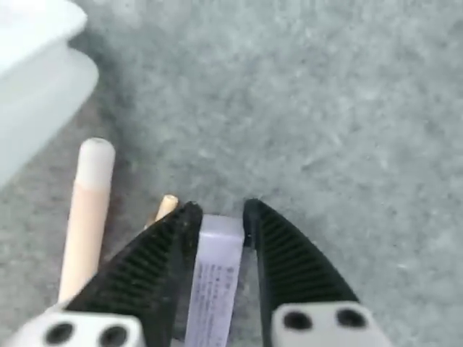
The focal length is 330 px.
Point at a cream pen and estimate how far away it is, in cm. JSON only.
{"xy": [90, 210], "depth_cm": 11.8}
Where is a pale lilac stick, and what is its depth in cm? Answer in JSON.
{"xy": [213, 283], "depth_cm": 12.0}
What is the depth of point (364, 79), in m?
0.112
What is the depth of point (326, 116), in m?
0.115
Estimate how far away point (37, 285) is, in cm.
13.4
